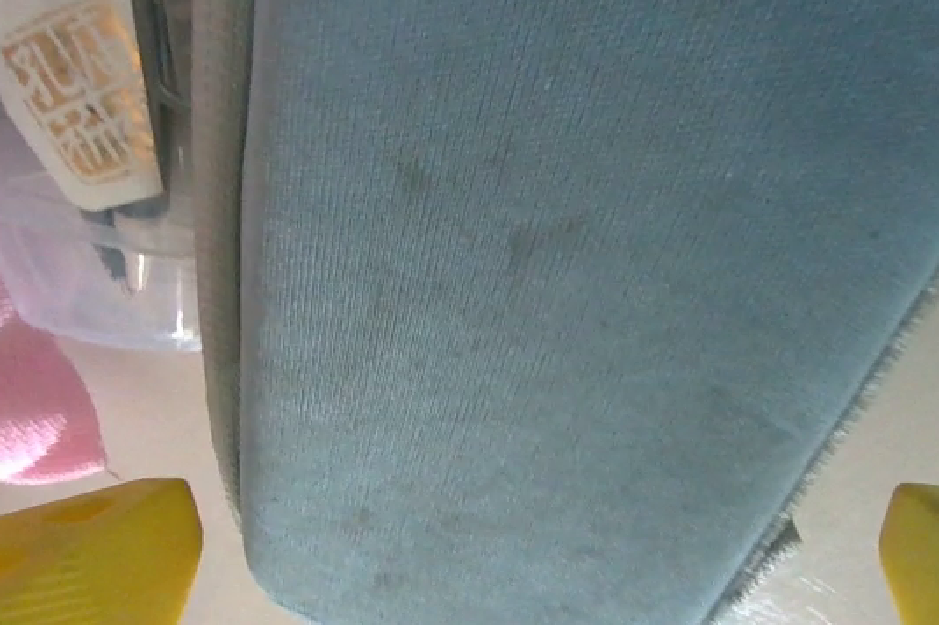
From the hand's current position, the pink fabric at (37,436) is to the left.
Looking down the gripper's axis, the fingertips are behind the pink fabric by 2.8cm.
